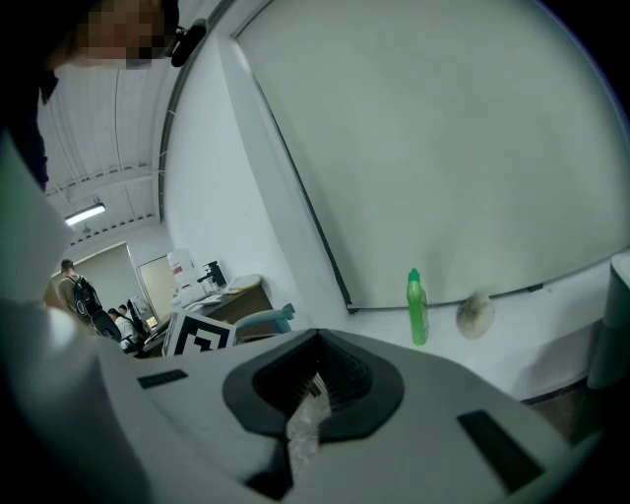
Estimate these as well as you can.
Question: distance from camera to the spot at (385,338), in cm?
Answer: Around 47.6 cm.

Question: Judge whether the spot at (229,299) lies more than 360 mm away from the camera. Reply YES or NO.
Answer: YES.

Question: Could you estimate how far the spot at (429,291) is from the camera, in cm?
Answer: Depth: 45.3 cm.

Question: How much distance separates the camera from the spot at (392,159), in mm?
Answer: Close to 387 mm.

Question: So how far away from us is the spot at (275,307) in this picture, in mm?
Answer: 624 mm.

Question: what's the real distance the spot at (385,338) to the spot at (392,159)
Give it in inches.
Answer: They're about 24.0 in apart.

